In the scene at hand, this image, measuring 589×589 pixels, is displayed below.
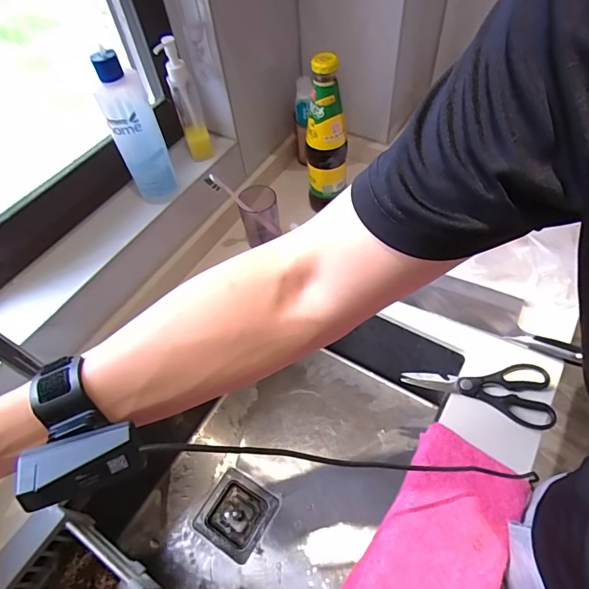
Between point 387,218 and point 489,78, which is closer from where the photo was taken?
point 489,78

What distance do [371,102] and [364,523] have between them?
1024mm

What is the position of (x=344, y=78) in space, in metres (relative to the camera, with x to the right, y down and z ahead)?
(0.122, -0.525, 1.030)

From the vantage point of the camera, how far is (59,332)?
0.578m

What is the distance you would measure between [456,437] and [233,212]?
1.715 feet

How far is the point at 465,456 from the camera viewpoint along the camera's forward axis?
536 mm

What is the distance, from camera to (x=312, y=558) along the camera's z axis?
0.698 meters

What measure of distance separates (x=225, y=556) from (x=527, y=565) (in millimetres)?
473

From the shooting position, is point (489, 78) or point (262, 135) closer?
point (489, 78)

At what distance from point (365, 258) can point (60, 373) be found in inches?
8.52

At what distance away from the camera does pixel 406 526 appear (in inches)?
19.60

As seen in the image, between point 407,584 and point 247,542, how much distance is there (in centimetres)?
33.7

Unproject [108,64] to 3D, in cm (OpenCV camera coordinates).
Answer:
(-23.1, -28.6, 52.7)

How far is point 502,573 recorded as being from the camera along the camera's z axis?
0.463 metres

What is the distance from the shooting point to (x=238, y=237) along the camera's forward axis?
79.7 cm

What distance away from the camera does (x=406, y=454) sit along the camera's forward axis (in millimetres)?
764

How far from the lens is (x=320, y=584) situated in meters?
0.676

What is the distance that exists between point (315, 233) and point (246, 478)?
63.4 centimetres

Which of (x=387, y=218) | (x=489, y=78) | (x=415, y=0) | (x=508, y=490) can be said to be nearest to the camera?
(x=489, y=78)

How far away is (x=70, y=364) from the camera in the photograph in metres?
0.291

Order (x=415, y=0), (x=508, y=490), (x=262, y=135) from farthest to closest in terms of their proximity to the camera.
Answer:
(x=262, y=135)
(x=415, y=0)
(x=508, y=490)

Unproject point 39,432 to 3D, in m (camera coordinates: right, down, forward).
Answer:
(-0.173, 0.094, 0.287)

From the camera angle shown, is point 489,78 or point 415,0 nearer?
point 489,78
